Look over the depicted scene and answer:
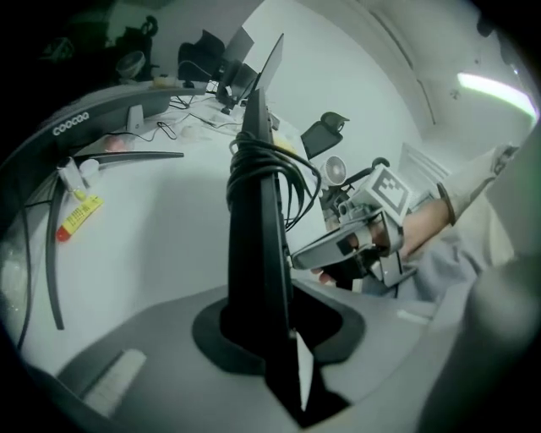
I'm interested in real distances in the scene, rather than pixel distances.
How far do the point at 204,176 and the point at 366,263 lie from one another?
308mm

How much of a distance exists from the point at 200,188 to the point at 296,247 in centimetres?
21.9

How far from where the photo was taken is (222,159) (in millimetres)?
285

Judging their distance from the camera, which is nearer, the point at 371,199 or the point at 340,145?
the point at 371,199

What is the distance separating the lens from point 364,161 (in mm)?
1880

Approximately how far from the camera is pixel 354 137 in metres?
1.701

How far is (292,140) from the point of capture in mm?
811

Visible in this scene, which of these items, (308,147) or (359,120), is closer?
(308,147)

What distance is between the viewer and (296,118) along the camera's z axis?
1.654 meters

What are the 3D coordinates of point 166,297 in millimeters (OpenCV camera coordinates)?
(-120, 91, 104)

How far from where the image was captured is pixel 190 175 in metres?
0.207

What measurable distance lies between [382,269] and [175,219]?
28.8 centimetres

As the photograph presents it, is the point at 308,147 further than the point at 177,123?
Yes

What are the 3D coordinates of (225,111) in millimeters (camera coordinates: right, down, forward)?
(-186, -406, 392)

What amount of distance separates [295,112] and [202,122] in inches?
74.29

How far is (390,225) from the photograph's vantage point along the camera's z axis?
0.116 metres

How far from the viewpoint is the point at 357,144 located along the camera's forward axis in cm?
175.1
